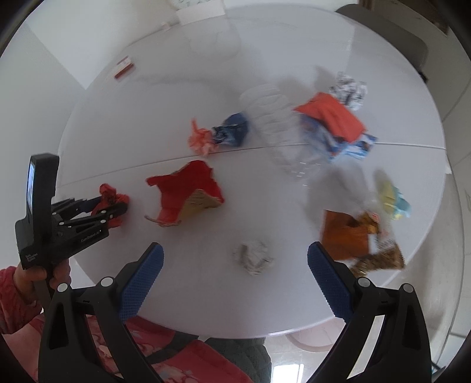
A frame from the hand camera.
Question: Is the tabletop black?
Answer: No, it's white.

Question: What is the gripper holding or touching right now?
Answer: The gripper isn't holding or touching anything.

Question: What's the minimum gripper opening that fits around the small grey paper wad at (253, 256)? (in centimetres) Leave out the unit.
Answer: 3.7

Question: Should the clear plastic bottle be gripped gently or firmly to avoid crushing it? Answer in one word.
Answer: Gently

